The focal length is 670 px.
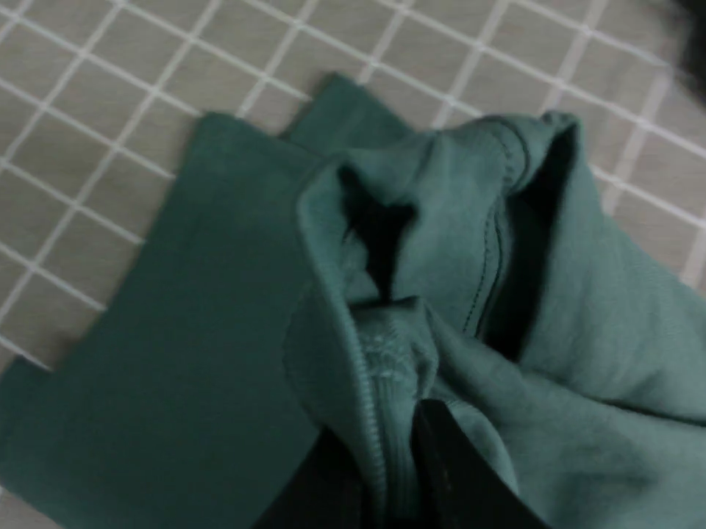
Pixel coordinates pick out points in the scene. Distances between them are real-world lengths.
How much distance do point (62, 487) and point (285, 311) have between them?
125 mm

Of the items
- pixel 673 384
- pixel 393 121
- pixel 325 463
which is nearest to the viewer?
pixel 325 463

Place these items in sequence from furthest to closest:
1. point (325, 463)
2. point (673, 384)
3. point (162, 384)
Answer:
point (162, 384)
point (673, 384)
point (325, 463)

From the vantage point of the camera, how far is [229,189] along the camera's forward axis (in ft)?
1.15

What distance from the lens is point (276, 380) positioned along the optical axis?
318mm

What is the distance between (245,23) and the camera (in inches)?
15.30

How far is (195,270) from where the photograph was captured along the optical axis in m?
0.34

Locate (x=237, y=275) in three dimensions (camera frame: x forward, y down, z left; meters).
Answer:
(0.338, 0.006, 0.058)

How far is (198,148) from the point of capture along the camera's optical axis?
1.180 ft

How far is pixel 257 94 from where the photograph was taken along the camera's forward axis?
374 millimetres

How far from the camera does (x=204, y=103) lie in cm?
37.3

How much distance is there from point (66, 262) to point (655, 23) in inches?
13.77

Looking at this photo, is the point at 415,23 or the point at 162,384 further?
the point at 415,23

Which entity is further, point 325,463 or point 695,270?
point 695,270

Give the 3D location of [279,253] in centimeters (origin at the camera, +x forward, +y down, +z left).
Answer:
(34.0, -0.6, 3.7)

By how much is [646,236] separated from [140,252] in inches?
10.23

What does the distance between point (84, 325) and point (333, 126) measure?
0.16 m

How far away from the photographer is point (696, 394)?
0.27m

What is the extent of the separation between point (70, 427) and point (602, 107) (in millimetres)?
314

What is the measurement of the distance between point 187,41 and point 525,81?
0.19 metres

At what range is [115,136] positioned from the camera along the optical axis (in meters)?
0.37

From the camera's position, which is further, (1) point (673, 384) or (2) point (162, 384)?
(2) point (162, 384)

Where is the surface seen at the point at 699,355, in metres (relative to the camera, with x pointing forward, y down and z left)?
(0.279, 0.039, -0.146)
